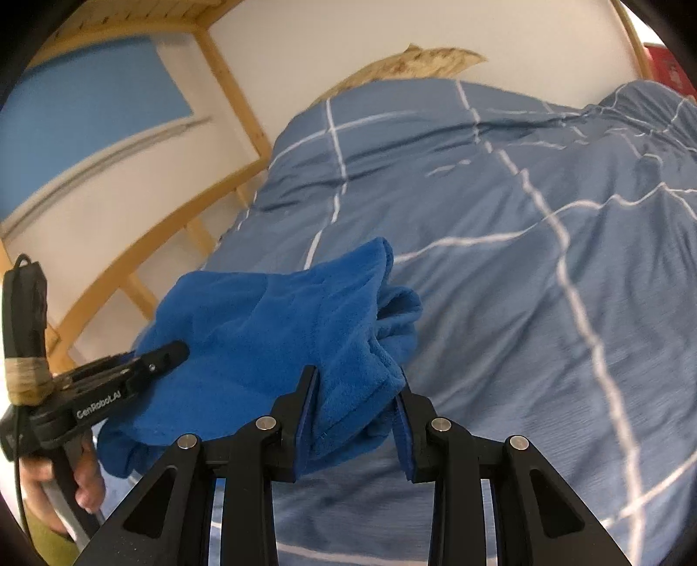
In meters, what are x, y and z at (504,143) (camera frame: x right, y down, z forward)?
(0.335, -0.346, 0.448)

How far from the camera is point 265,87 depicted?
2.797 feet

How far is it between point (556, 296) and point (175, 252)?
0.857 m

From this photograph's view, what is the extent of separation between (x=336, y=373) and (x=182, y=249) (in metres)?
0.791

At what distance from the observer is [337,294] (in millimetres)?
138

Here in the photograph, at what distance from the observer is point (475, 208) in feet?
0.918

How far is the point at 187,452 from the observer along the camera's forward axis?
5.7 centimetres

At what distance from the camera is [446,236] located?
10.71 inches

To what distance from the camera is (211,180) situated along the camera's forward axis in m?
0.864

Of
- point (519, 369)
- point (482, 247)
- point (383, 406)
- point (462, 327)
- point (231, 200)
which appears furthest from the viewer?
point (231, 200)

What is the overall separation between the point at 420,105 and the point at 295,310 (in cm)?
60.3

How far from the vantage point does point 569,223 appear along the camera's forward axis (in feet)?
0.669

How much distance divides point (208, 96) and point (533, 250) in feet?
4.389

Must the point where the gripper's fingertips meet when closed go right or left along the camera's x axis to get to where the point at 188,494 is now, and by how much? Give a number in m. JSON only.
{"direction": "left", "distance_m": 0.041}

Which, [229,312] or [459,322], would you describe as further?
[459,322]

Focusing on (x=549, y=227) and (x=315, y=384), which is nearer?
(x=315, y=384)

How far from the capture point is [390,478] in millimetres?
134

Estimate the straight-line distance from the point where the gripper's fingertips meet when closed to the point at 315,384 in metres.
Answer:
0.034

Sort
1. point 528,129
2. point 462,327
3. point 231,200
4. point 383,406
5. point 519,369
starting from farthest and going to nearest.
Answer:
point 231,200 > point 528,129 > point 462,327 > point 519,369 > point 383,406

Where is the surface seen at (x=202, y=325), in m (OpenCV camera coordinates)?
(-0.105, 0.018, 0.167)

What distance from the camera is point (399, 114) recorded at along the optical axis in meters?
0.499

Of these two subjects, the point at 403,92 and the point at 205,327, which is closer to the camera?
the point at 205,327

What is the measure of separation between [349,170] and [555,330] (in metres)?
0.541

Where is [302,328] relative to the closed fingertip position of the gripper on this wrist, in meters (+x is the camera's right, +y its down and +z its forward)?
(-0.027, -0.022, 0.005)

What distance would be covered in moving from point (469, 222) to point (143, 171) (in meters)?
0.934

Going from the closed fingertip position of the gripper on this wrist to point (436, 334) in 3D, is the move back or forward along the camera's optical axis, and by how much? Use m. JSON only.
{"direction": "forward", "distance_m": 0.081}

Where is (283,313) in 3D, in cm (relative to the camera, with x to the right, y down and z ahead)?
(-3.8, 0.8, 14.7)
